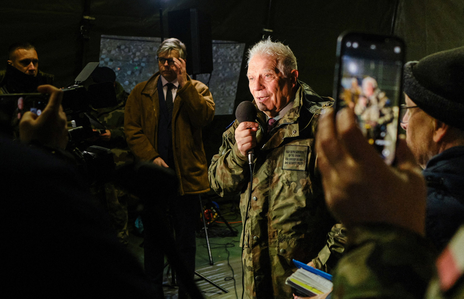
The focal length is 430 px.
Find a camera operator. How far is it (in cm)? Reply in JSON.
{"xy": [116, 148], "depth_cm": 327.7}
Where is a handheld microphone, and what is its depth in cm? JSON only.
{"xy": [246, 116], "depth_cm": 185.1}
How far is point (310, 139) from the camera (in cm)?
178.4
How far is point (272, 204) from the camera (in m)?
1.761
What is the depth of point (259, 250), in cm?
175.4
